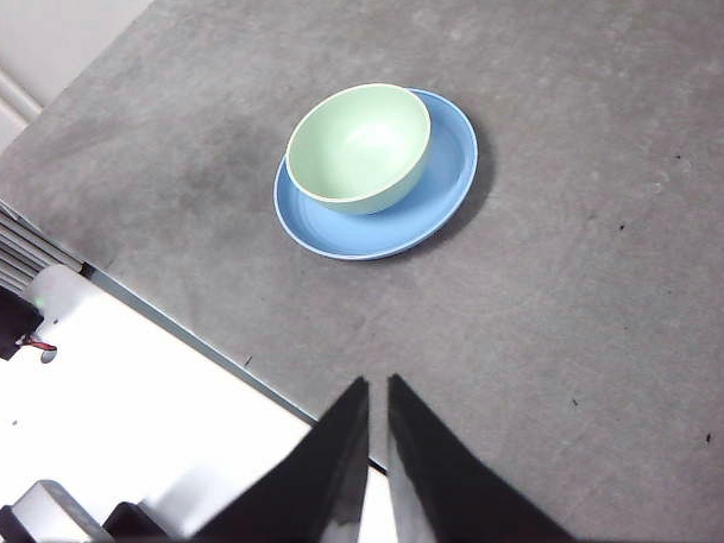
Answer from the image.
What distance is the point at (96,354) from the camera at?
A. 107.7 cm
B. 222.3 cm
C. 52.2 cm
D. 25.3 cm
C
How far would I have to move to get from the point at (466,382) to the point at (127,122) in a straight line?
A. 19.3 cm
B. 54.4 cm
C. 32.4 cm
B
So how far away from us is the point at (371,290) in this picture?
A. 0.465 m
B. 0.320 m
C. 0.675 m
A
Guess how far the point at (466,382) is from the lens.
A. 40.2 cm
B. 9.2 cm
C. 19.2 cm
A
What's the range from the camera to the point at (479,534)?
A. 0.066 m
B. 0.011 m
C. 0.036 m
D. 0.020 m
A
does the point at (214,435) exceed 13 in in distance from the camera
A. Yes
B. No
A
